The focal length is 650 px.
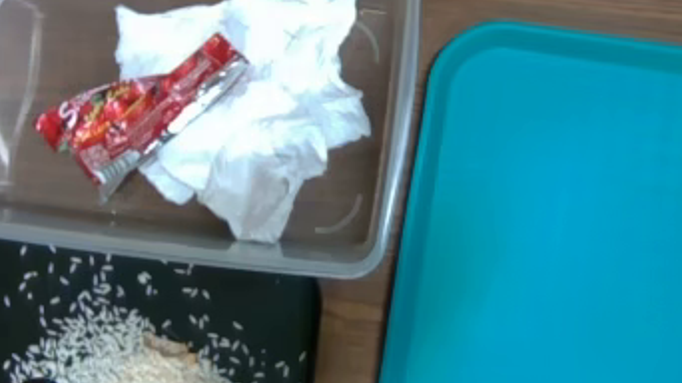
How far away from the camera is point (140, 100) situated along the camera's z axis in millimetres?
412

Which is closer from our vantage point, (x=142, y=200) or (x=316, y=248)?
(x=316, y=248)

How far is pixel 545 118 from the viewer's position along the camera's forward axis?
1.382 feet

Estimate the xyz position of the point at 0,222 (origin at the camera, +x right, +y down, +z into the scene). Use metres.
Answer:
(-0.187, 0.017, 0.367)

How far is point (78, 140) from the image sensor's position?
420mm

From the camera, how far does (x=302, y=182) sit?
0.418 meters

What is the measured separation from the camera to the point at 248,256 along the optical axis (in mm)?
352

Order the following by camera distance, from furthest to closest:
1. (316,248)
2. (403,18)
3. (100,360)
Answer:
(100,360), (316,248), (403,18)

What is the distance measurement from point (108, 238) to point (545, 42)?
29.3 cm

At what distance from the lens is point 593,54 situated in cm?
41.7

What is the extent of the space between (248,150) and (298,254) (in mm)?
83

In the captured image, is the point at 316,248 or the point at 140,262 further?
the point at 140,262

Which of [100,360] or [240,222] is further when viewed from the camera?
[100,360]

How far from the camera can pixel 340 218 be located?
43.3 centimetres

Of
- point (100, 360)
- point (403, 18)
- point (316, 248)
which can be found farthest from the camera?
point (100, 360)

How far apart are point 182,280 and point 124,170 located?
8.1cm

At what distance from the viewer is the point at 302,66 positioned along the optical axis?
41.9cm

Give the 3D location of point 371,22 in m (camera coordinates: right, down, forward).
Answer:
(0.021, -0.112, 0.432)

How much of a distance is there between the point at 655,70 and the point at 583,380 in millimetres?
209

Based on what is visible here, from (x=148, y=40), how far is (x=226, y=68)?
0.075 meters

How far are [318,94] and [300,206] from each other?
7.5 cm

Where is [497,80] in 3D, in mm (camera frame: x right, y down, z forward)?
(104, -74, 425)

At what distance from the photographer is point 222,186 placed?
41.0cm
